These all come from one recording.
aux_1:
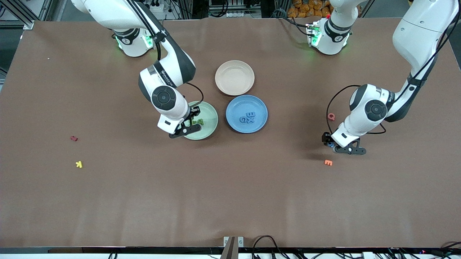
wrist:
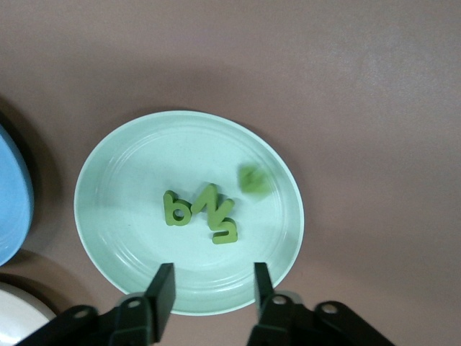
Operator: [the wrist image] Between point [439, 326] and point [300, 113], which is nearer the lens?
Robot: point [300, 113]
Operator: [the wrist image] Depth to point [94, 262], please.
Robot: 254 mm
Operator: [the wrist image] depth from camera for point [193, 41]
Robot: 215 mm
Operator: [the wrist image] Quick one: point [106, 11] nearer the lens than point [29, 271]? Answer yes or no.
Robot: yes
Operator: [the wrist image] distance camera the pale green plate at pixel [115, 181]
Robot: 244 mm
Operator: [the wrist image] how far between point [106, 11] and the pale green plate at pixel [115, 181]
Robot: 135 mm
